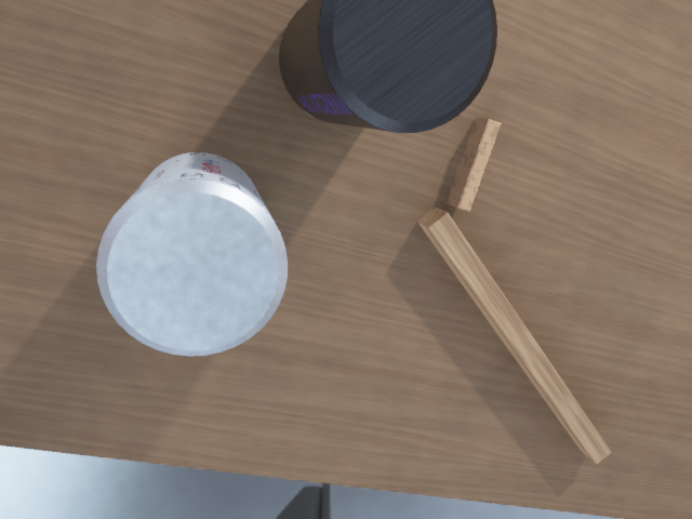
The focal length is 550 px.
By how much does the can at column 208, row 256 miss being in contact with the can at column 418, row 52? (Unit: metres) about 0.05 m
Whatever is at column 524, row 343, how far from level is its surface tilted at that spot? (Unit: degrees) about 0 deg
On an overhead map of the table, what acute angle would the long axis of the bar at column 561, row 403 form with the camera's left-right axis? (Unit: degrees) about 53 deg
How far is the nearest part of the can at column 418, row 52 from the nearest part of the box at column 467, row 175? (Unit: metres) about 0.06 m
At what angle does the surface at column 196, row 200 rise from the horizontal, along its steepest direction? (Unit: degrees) about 0 deg
